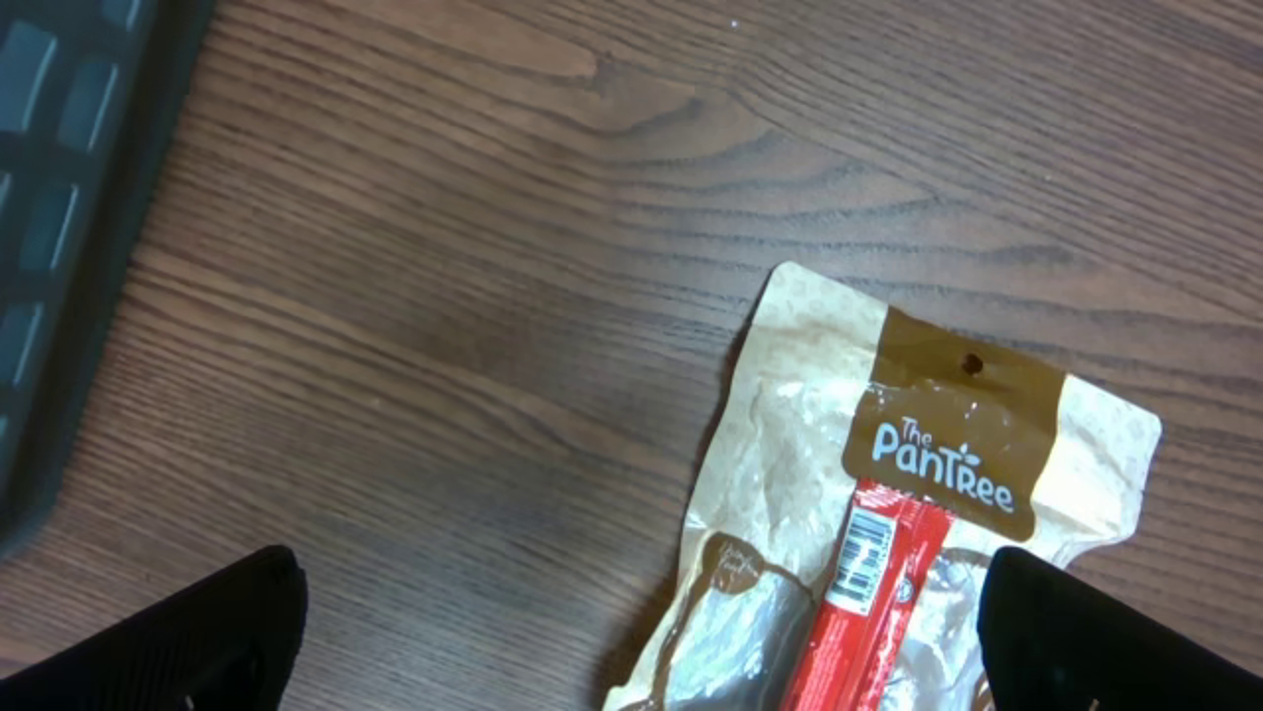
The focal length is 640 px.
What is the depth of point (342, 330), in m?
0.235
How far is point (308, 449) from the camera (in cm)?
23.9
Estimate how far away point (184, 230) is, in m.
0.232
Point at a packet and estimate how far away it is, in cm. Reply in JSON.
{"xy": [900, 405], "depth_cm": 21.9}
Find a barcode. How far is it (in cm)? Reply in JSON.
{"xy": [871, 530], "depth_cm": 20.9}
